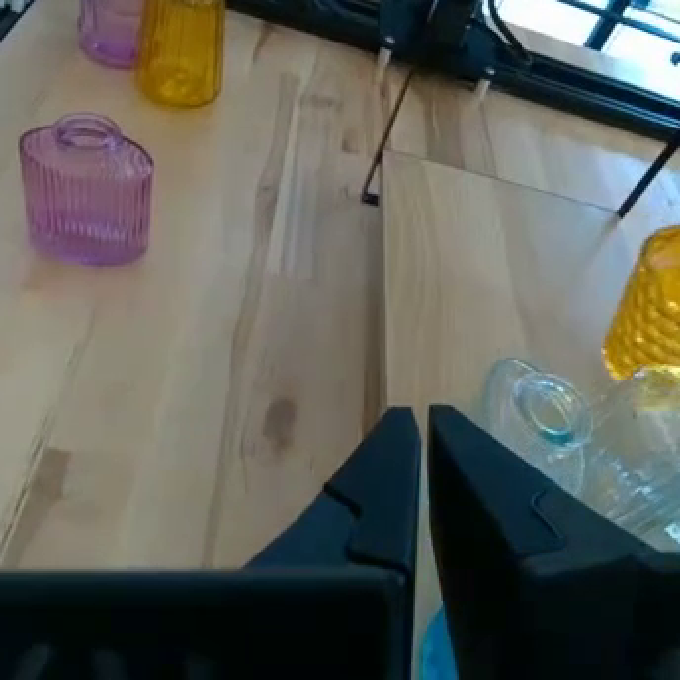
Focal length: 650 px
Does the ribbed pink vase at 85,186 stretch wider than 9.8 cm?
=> No.
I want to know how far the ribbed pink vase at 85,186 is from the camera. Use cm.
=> 34.3 cm.
